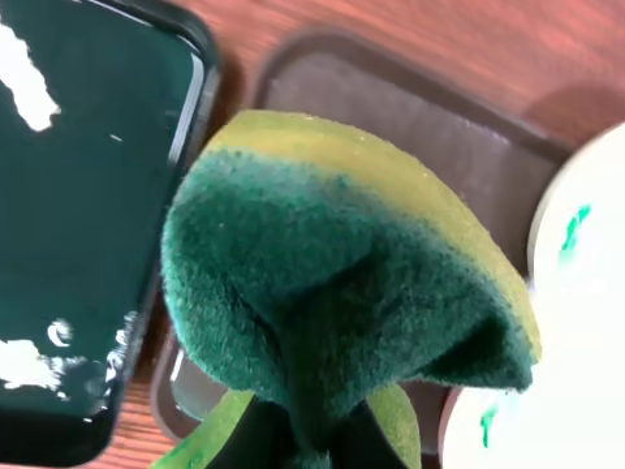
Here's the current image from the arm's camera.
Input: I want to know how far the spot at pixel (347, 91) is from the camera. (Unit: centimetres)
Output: 28.0
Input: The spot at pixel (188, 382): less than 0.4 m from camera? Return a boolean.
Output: true
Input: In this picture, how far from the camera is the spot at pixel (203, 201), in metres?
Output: 0.065
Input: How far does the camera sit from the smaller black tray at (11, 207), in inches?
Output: 9.5
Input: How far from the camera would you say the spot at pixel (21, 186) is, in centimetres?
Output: 24.1
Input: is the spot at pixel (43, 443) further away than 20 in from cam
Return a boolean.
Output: false
